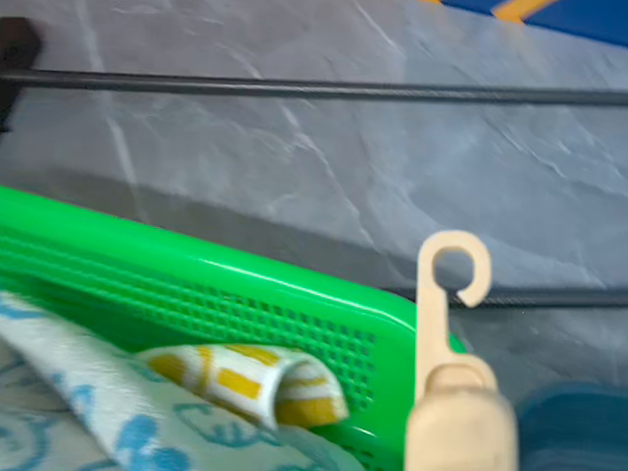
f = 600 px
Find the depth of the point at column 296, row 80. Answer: Around 541 mm
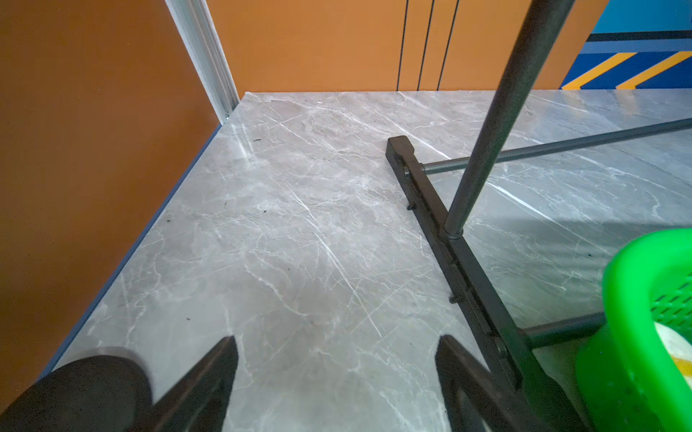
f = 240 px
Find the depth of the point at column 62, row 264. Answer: Around 240 mm
